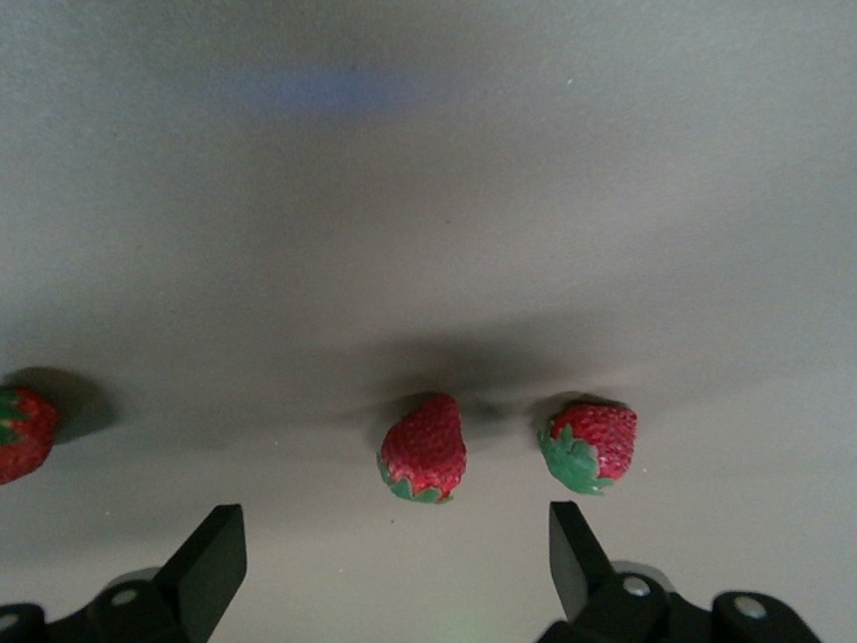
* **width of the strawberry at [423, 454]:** 2.9 centimeters
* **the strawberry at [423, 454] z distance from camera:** 17.5 centimeters
